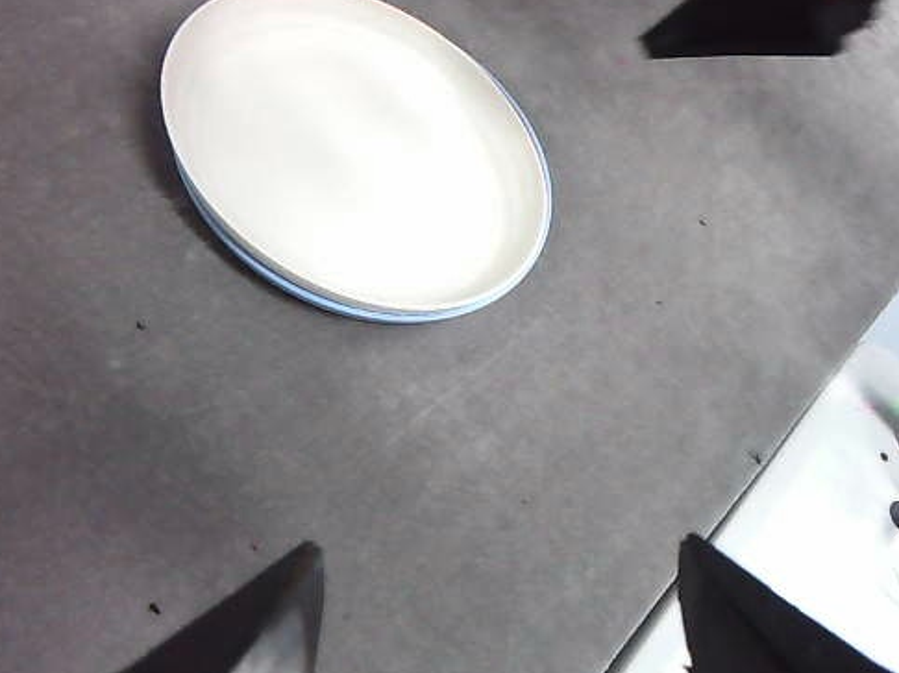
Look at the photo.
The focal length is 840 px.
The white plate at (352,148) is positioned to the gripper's left.
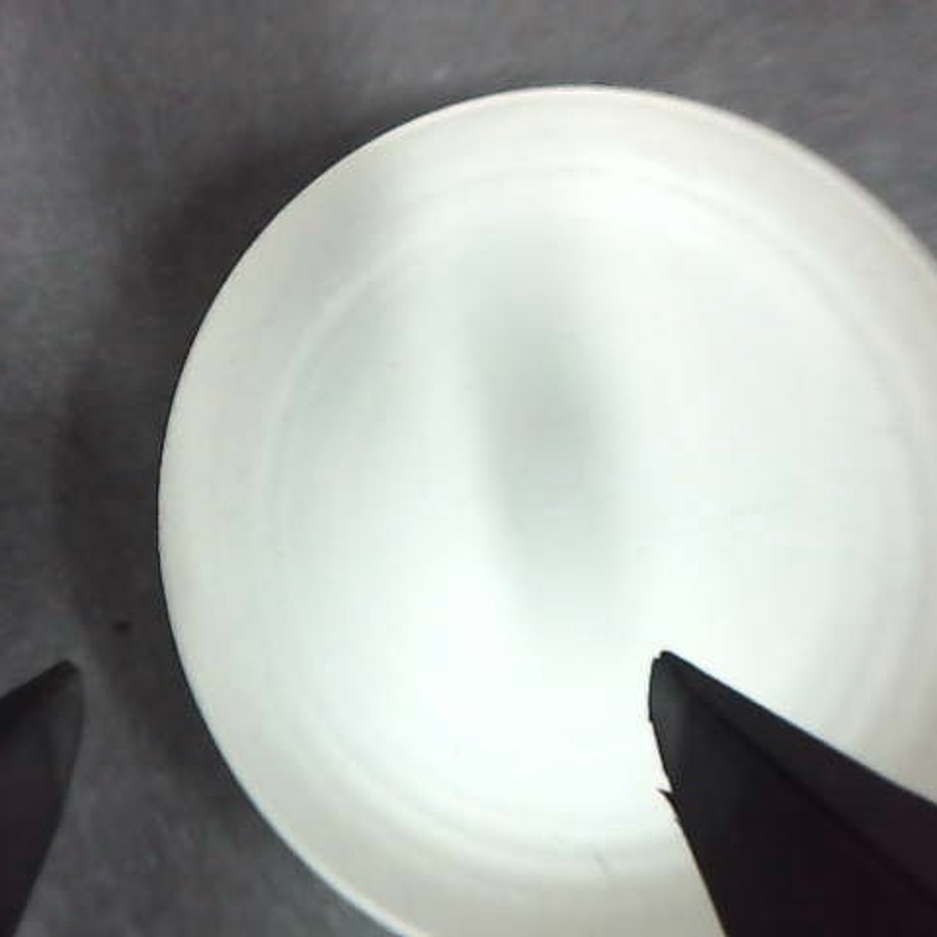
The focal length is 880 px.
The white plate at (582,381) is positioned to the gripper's right.
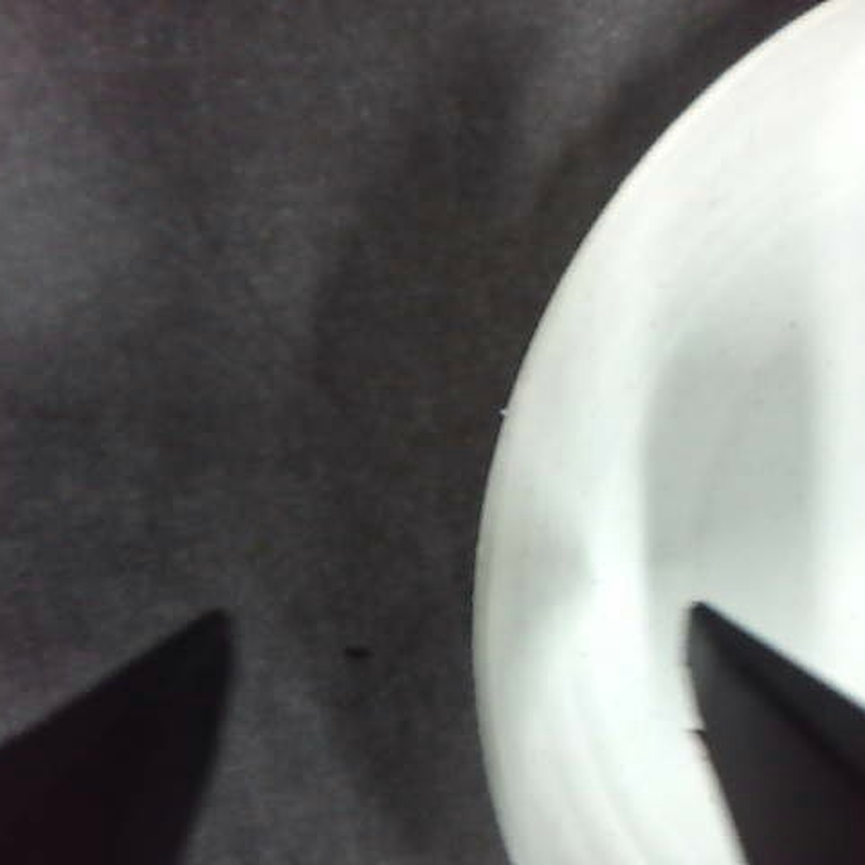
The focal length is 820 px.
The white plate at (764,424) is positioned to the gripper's right.
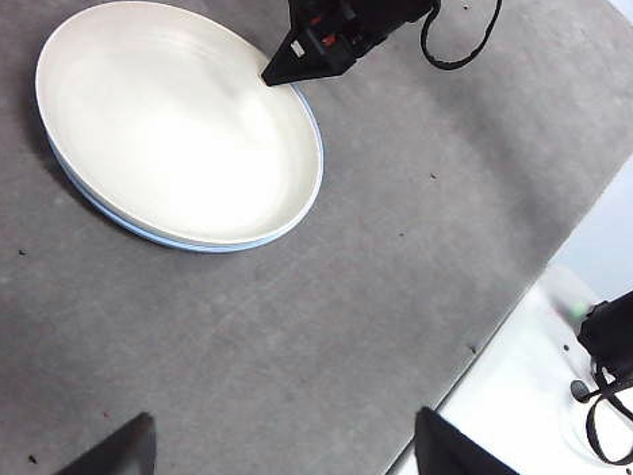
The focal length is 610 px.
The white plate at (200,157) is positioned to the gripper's left.
